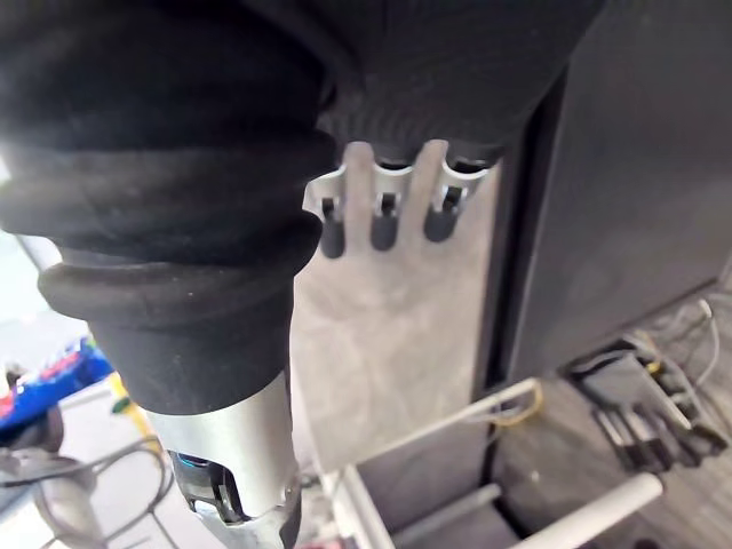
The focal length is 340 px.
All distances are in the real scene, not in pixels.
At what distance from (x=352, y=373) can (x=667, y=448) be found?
2.787 ft

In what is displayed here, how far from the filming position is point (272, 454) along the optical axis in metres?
0.07

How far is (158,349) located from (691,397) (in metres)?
0.95

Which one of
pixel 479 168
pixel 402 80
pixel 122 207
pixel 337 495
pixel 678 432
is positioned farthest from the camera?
pixel 337 495

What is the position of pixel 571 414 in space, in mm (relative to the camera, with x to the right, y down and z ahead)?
(595, 357, 963)

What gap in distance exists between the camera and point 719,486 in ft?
2.21

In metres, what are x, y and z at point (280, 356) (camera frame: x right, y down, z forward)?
(-0.015, 0.014, 0.068)

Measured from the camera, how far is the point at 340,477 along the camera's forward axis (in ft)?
2.94

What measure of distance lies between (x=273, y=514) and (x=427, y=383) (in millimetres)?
218

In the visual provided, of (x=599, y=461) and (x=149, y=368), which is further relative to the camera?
(x=599, y=461)

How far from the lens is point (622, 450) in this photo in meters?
0.80

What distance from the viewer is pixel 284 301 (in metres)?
0.07

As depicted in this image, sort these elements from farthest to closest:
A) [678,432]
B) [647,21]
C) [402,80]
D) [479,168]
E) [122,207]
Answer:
[678,432]
[647,21]
[479,168]
[402,80]
[122,207]

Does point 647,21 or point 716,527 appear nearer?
point 647,21

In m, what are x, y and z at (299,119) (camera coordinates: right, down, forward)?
(-0.009, -0.025, 0.052)

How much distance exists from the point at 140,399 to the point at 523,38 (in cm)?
9.2

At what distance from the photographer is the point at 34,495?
0.25 meters

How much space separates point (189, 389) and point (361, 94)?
0.204ft

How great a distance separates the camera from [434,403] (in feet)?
0.97

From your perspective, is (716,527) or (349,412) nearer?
(349,412)

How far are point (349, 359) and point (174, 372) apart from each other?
0.582 feet

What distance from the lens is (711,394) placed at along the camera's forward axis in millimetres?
640

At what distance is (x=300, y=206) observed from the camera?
62 millimetres
